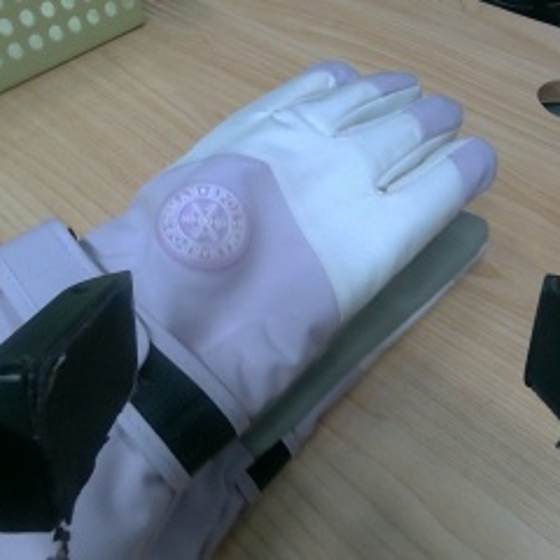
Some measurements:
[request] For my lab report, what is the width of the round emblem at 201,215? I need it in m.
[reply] around 0.027 metres
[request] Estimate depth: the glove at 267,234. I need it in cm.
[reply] around 16.2 centimetres
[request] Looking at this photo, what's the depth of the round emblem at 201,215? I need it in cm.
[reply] around 15.6 centimetres
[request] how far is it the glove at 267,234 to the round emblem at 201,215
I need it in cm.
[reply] around 2.2 centimetres
